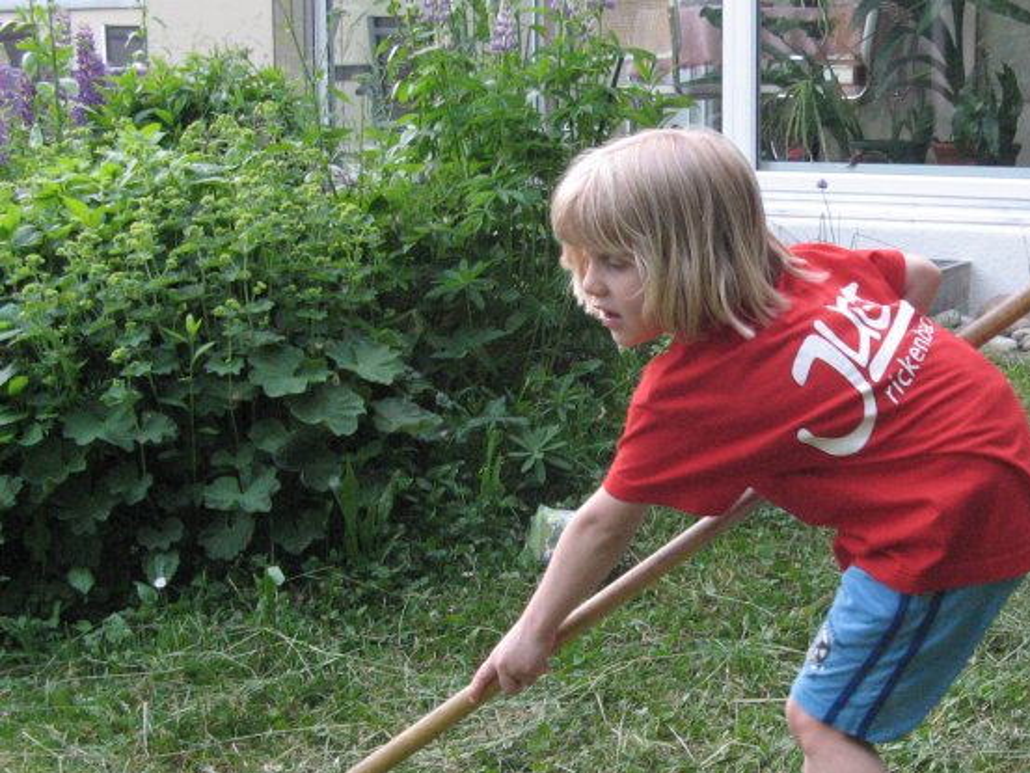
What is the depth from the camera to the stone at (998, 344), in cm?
615.2
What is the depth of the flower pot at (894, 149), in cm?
701.6
